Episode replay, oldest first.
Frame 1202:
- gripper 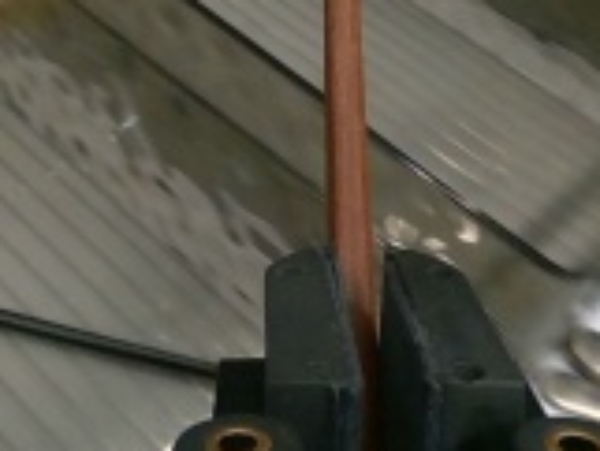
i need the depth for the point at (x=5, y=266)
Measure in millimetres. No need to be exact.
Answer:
258
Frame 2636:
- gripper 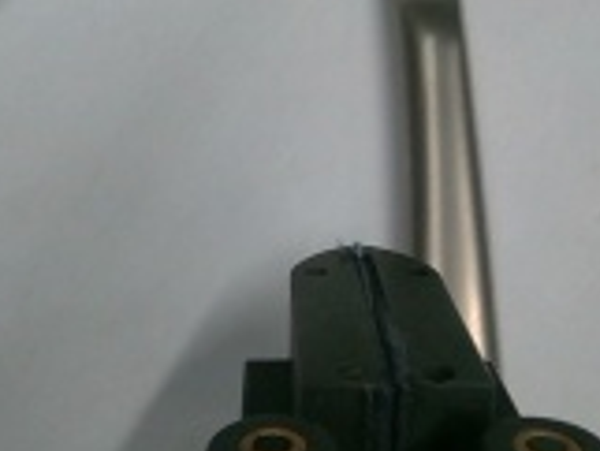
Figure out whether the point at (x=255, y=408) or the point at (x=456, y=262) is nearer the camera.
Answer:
point at (x=255, y=408)
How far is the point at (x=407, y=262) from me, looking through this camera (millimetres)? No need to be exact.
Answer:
98
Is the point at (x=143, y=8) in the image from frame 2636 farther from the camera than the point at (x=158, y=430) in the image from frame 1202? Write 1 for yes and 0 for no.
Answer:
0
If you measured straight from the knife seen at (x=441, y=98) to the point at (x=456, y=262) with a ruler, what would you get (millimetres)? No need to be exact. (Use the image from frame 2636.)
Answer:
27
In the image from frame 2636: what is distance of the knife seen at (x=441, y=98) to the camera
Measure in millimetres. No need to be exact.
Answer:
129
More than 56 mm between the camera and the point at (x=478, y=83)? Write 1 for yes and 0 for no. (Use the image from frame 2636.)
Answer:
1
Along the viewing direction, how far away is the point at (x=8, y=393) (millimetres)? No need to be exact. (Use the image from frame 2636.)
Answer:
107
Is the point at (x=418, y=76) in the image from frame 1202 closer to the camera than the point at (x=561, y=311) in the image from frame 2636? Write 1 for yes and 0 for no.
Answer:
0
